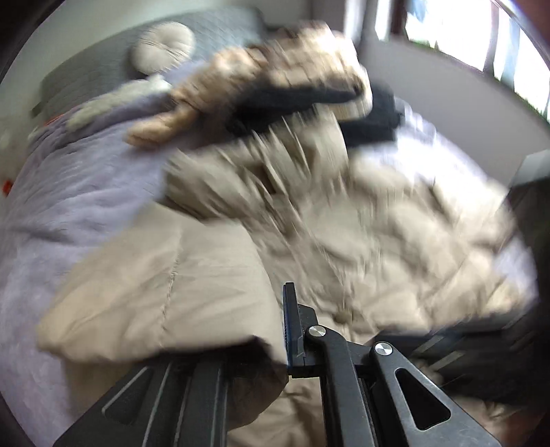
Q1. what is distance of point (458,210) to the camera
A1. 225 mm or so.

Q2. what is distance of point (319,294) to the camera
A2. 176 mm or so.

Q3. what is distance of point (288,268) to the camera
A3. 192 mm or so.

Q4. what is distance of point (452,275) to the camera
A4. 173 mm or so.

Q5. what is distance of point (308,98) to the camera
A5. 333 mm or so.

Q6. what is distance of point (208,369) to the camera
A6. 59 mm or so.

